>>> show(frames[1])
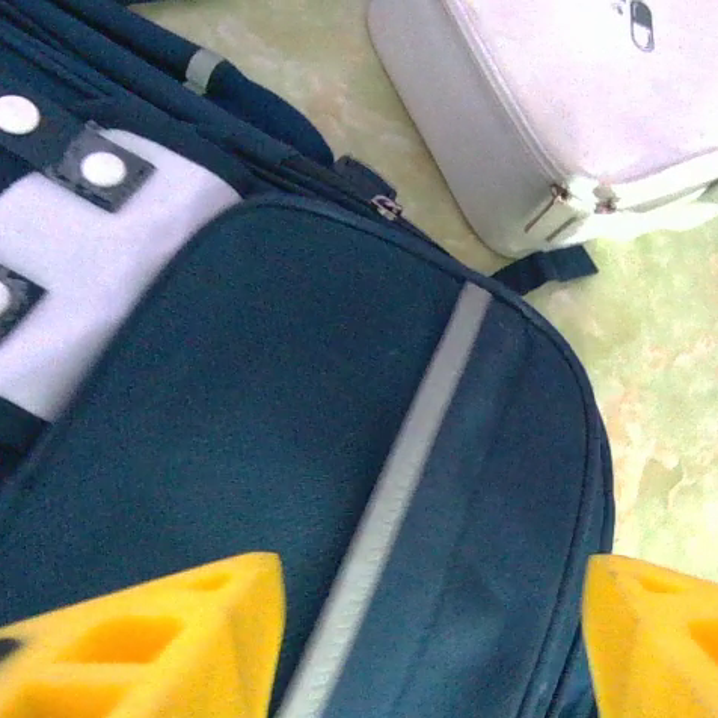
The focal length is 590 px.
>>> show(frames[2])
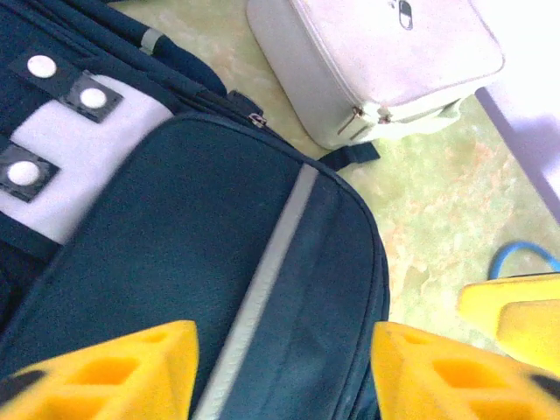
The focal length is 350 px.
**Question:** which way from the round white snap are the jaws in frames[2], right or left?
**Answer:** Right

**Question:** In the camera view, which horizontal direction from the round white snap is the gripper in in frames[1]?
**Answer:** Right

